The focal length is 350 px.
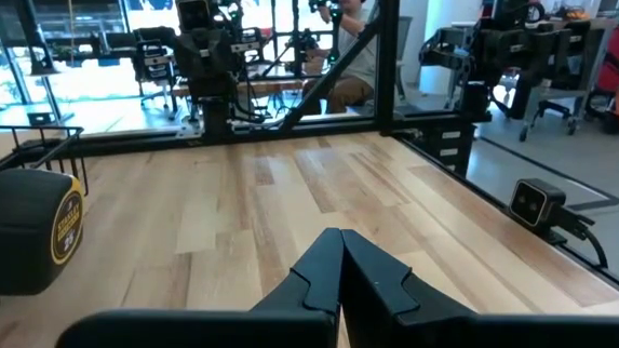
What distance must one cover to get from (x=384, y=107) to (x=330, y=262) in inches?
28.33

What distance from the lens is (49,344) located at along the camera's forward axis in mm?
242

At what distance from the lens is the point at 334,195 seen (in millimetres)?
433

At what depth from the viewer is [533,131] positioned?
10.344 feet

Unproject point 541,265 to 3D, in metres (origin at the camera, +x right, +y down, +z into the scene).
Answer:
(0.213, 0.084, 0.317)

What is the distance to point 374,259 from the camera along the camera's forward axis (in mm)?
81

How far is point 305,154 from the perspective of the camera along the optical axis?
1.808ft

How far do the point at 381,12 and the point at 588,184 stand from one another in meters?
2.286

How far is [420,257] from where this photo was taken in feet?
1.071

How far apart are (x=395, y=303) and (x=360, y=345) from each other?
24 mm

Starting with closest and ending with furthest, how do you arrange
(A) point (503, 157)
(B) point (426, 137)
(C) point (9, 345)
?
(C) point (9, 345)
(B) point (426, 137)
(A) point (503, 157)

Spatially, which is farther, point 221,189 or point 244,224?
point 221,189

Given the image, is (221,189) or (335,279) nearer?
(335,279)

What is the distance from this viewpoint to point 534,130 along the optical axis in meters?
3.183

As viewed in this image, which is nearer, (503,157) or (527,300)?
(527,300)

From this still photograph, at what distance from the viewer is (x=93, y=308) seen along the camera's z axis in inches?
10.69

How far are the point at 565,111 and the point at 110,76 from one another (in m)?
4.619

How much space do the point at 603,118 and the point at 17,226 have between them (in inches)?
176.29

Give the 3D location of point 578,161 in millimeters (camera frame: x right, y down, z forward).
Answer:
(1971, -91, 2551)

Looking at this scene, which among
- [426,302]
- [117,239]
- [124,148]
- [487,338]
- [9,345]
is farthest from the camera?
[124,148]

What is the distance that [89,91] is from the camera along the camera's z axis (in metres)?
3.472

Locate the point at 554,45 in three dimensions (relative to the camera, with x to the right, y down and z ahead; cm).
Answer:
(50.4, -26.3, 72.3)

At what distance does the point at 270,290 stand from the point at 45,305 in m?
0.180
